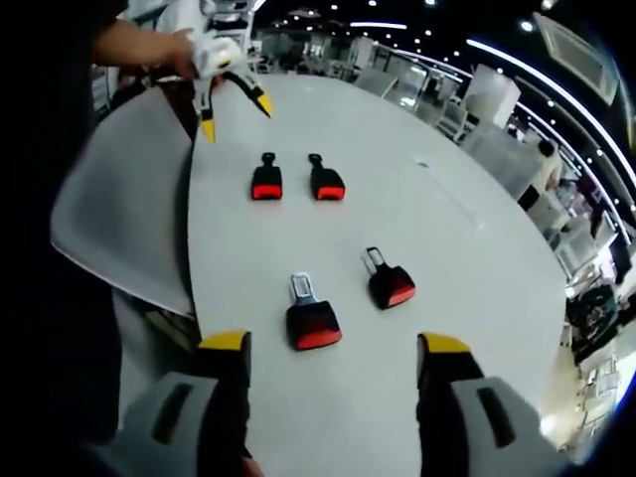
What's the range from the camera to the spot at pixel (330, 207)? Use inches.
13.7 inches.
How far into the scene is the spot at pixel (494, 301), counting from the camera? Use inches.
11.6 inches.
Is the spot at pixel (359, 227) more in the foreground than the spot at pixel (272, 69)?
Yes.
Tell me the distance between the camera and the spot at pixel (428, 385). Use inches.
2.6 inches.
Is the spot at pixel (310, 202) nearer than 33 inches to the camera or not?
Yes.
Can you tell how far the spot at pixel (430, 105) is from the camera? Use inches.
144.4 inches.
